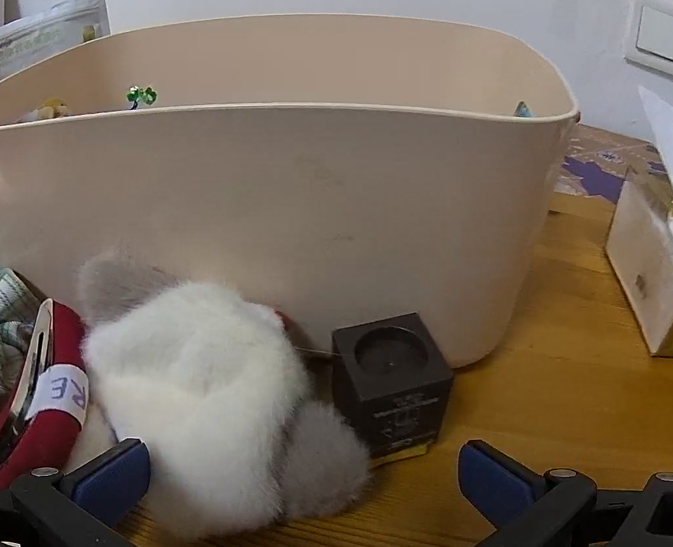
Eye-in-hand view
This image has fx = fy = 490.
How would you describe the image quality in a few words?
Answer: Adequately lit, slightly soft focus
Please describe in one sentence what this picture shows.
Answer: A robotic gripper is positioned over a wooden surface on which a fluffy toy, a small black box and a red item with a white label lie in front of a large beige bin.
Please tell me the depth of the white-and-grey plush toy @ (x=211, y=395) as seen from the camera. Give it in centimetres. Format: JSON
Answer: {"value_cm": 14}
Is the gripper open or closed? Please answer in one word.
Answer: Open
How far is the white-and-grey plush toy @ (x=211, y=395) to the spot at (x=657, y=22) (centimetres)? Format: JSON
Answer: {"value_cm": 57}
